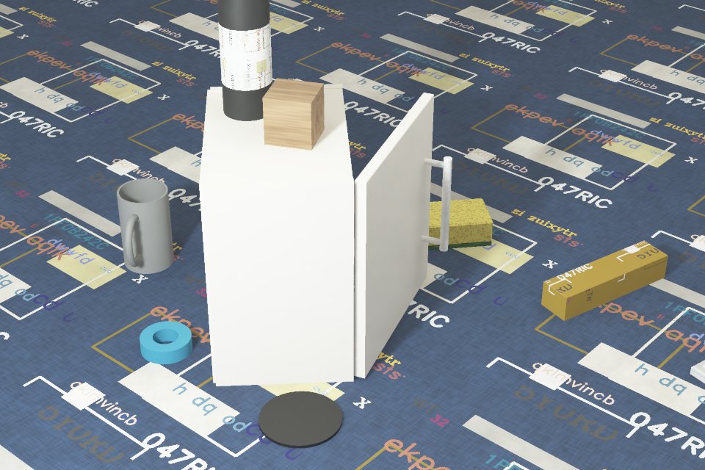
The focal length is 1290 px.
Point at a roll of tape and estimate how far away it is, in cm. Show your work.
Pixel: (166, 350)
Endpoints: (140, 345), (191, 340)
Size in pixels = √((191 - 140)² + (345 - 340)²) = 51 px
True size ≈ 6.2 cm
Depth = focal length × true size / size in pixels = 1290 × 6.2 / 51 = 156.8 cm
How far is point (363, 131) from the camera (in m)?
2.097
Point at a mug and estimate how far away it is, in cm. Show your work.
Pixel: (145, 225)
Endpoints: (141, 178), (150, 273)
Size in pixels = √((150 - 141)² + (273 - 178)²) = 95 px
True size ≈ 12.9 cm
Depth = focal length × true size / size in pixels = 1290 × 12.9 / 95 = 175.2 cm
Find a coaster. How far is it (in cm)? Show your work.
Pixel: (300, 419)
Endpoints: (258, 420), (341, 420)
Size in pixels = 341 - 258 = 83 px
True size ≈ 9.5 cm
Depth = focal length × true size / size in pixels = 1290 × 9.5 / 83 = 147.7 cm
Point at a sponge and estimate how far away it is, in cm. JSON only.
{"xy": [463, 224], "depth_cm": 177.7}
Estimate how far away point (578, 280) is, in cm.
166.3
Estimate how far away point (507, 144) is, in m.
2.059
